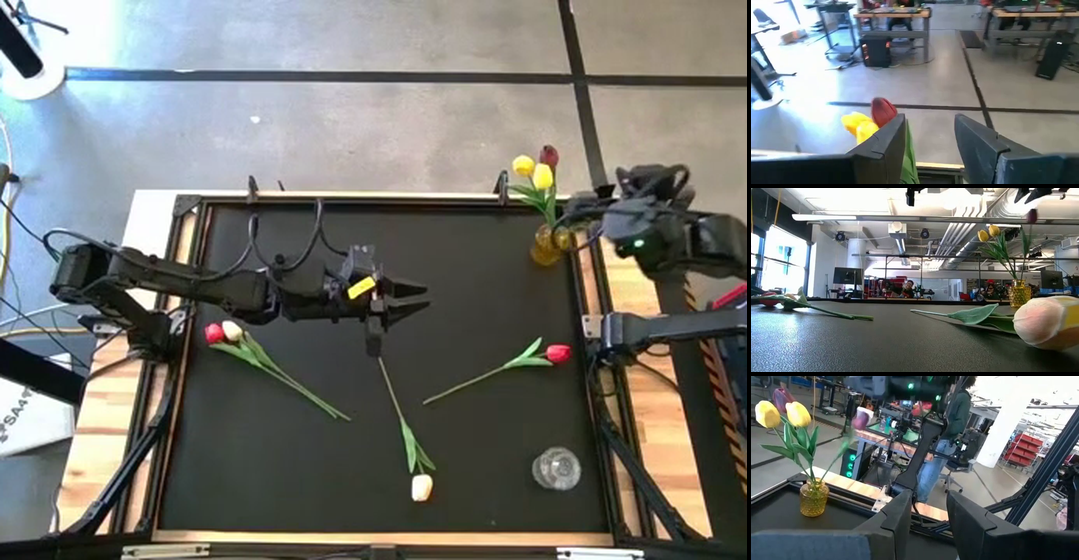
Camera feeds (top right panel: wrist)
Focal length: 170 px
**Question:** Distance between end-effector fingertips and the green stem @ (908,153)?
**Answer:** It's 159 millimeters.

